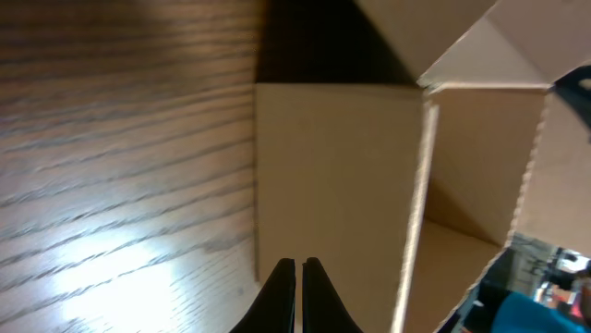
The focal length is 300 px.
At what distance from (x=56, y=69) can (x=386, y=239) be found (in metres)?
0.143

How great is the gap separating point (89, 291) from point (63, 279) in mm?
13

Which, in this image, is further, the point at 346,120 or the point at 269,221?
the point at 269,221

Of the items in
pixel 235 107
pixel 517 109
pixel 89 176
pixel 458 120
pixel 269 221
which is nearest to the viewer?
pixel 89 176

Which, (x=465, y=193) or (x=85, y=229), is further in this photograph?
(x=465, y=193)

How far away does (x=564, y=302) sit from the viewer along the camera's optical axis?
1.921m

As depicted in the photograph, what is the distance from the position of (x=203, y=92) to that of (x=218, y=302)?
129 mm

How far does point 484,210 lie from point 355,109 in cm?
20.6

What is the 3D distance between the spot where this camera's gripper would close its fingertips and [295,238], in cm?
7.4

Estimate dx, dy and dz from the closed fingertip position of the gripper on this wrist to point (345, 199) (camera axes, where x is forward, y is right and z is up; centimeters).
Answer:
(4.2, 2.3, 1.9)

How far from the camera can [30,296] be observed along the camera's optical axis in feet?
0.398

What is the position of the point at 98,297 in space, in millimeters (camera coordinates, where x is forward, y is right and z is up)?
(139, -93, -61)

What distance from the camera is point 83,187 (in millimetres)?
125

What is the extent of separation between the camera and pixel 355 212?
0.440 feet

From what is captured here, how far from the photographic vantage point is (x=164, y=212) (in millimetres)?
151

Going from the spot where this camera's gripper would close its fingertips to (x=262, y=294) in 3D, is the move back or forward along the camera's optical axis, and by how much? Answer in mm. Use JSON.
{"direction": "back", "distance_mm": 26}

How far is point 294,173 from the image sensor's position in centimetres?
16.0

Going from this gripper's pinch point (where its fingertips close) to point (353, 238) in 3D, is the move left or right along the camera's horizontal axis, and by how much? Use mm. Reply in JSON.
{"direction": "right", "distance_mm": 27}

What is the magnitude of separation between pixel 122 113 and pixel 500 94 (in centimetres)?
25.3

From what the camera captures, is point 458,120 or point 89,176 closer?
point 89,176

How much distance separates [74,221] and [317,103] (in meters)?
0.117

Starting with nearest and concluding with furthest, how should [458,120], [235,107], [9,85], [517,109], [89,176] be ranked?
[9,85]
[89,176]
[235,107]
[517,109]
[458,120]

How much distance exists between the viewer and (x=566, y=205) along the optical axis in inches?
28.79

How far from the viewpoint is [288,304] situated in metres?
0.066

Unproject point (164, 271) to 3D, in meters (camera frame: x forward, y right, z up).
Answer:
(0.159, -0.071, -0.056)

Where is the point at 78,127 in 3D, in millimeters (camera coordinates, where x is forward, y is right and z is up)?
(119, -87, 16)

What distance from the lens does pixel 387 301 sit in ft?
0.431
